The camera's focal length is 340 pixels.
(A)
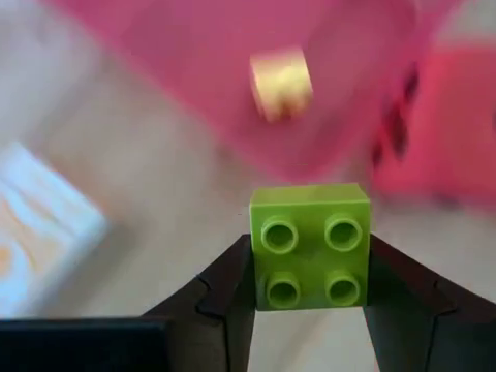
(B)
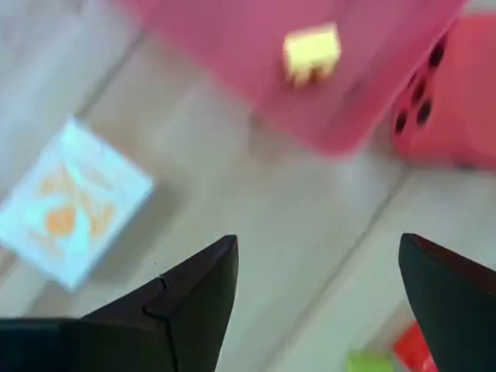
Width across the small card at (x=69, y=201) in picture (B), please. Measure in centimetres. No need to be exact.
~7 cm

